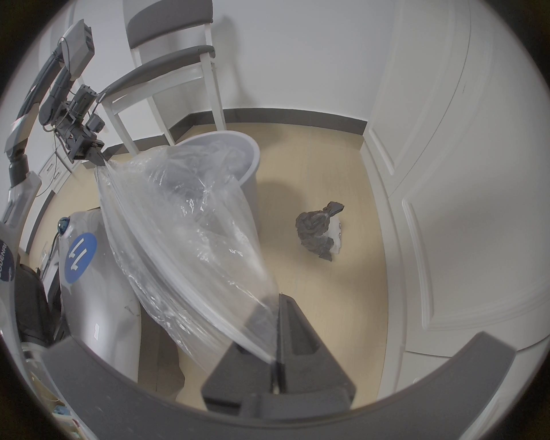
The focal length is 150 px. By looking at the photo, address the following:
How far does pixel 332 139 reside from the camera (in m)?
0.704

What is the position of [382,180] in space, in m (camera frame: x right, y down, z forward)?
(0.368, -0.136, 0.430)

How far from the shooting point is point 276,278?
359 millimetres

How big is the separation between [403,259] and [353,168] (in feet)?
1.449

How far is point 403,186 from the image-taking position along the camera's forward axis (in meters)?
0.307

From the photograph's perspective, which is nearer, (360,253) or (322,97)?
(360,253)

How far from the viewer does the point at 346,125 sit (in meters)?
0.724

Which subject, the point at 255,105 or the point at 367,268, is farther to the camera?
the point at 255,105

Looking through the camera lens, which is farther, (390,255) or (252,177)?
(390,255)

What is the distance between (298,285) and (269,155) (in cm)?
53.1

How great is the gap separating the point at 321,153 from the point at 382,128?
28.5cm

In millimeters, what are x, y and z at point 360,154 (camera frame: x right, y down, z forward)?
(429, -331, 642)

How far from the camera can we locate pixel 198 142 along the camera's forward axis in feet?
0.966

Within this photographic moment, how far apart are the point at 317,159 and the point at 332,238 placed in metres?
0.412

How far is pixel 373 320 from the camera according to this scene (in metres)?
0.289

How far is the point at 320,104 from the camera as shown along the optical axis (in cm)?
66.1

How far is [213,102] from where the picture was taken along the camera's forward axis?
36.0 cm

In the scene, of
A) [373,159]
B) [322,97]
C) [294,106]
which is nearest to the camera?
[373,159]

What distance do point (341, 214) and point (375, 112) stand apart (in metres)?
0.465

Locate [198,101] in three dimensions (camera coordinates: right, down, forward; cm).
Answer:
(-49.4, -76.3, 72.6)

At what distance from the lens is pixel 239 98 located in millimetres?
698

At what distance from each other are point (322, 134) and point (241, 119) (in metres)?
0.512

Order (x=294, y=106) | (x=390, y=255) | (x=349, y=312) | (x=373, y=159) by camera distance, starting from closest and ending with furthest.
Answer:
(x=349, y=312) → (x=390, y=255) → (x=373, y=159) → (x=294, y=106)
